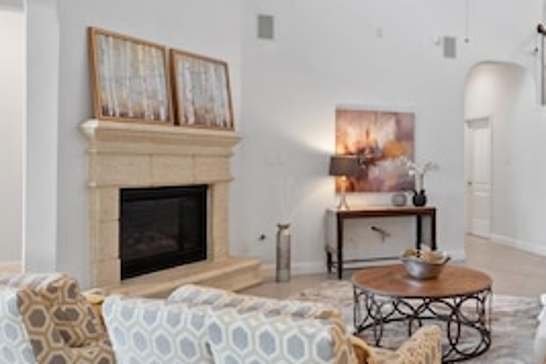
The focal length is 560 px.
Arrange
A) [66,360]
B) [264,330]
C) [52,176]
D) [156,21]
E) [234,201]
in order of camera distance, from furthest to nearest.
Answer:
[234,201] > [156,21] > [52,176] > [66,360] > [264,330]

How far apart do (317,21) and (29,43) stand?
3.30 metres

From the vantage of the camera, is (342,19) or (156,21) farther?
(342,19)

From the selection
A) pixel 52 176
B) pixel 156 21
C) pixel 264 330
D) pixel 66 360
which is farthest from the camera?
pixel 156 21

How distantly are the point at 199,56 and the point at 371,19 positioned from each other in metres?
2.33

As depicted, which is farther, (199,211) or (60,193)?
(199,211)

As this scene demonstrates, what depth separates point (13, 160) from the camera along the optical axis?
7.40m

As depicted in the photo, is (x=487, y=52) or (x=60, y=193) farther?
(x=487, y=52)

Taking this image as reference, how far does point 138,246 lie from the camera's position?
5.44 meters

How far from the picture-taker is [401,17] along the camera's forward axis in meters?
6.95

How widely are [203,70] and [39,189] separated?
202 centimetres

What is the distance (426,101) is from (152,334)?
585 cm

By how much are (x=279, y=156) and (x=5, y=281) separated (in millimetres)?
4300

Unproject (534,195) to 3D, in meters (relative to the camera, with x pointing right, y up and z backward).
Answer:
(3.65, -0.19, -7.18)

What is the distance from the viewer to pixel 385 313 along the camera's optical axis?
15.6 ft

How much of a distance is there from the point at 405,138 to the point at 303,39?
1.77 meters

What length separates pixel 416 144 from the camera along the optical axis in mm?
7054

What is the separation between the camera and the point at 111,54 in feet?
16.1

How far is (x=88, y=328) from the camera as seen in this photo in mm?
2661

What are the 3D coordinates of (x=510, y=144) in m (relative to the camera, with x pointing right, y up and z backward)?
(3.58, 0.57, -7.82)

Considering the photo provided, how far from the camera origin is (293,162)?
6755mm

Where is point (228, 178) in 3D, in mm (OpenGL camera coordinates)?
(-401, 45, -6175)

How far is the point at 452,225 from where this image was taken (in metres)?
7.11
